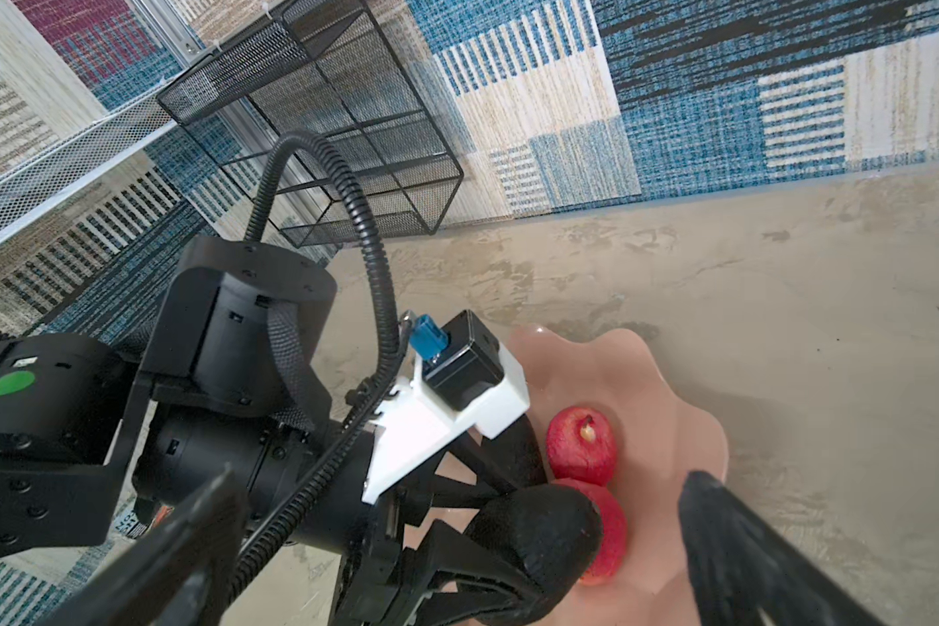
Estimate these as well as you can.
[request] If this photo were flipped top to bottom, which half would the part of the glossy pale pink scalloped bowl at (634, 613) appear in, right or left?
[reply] right
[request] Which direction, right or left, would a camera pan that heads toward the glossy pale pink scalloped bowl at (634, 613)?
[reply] right
